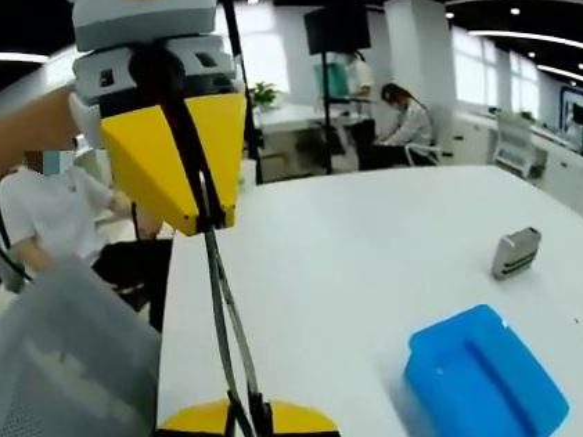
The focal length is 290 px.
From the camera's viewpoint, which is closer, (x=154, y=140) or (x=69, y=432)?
(x=154, y=140)

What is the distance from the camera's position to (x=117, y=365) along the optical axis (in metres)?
0.24

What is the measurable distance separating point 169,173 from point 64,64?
5.03m

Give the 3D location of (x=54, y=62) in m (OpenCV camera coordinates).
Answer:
(-3.418, -2.624, 2.922)

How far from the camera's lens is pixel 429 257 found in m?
0.44

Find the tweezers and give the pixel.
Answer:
(223, 322)

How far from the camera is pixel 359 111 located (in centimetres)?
233.2

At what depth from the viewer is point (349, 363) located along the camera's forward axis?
279 millimetres

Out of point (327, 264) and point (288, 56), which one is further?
point (288, 56)

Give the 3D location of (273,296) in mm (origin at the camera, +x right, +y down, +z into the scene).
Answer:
(-23, 105, 382)

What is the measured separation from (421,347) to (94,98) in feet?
0.96

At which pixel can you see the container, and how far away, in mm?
[482,393], 218 mm

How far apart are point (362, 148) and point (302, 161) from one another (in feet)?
2.18

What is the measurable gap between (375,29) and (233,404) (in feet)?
17.57

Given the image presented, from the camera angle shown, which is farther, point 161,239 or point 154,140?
point 161,239

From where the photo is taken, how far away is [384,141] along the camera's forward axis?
2.17 m

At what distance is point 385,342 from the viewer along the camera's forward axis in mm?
300

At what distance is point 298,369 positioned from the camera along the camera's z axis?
273 mm

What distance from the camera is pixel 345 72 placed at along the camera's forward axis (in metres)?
1.67
